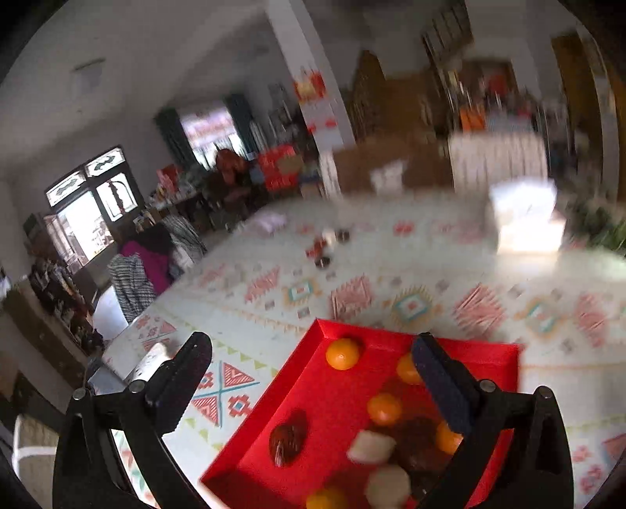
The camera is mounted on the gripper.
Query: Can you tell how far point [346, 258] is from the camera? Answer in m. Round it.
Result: approx. 0.4 m
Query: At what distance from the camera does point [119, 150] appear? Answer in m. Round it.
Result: approx. 3.4 m
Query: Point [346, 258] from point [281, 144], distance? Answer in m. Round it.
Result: approx. 2.7 m
